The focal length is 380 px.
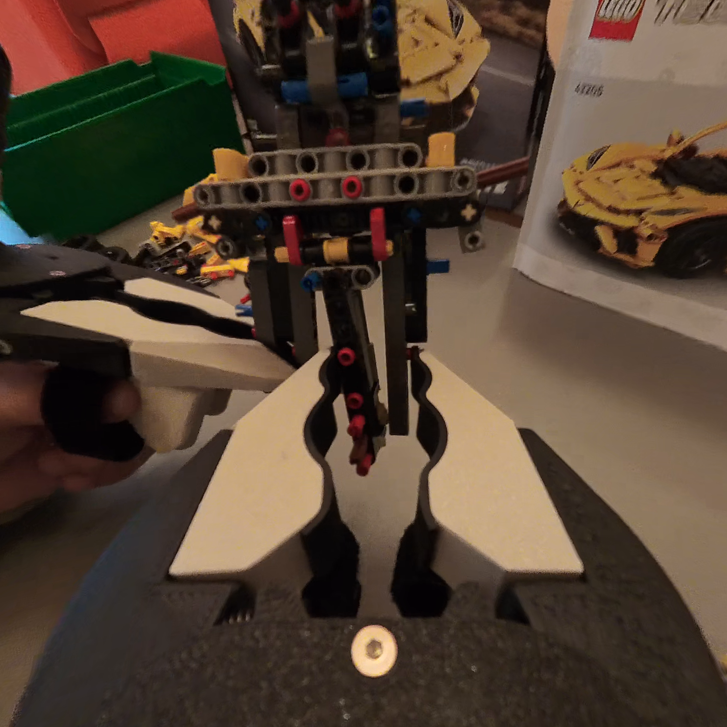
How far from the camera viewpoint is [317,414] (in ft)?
0.325

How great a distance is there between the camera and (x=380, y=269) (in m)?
0.133

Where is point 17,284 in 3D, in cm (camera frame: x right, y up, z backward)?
(-12.8, 2.8, -15.0)

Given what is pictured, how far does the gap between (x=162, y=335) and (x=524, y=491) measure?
0.132 m

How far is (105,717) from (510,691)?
0.157ft

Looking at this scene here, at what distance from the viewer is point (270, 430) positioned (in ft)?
0.307

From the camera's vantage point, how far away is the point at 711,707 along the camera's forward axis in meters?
0.042

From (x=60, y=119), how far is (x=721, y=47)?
714mm

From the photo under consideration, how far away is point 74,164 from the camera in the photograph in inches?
17.10

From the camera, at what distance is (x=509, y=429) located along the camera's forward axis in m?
0.091

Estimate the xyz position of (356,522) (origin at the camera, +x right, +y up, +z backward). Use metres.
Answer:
(-0.002, -0.094, -0.211)

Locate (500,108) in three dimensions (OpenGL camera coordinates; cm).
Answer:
(12.1, 21.7, -33.8)

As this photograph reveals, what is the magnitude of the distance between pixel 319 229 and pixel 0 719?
0.274 meters

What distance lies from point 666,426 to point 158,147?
57.9cm

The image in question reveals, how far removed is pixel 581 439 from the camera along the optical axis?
0.221 m

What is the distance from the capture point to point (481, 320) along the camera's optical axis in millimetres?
299

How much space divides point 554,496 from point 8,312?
0.178 meters

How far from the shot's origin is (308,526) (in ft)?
0.223
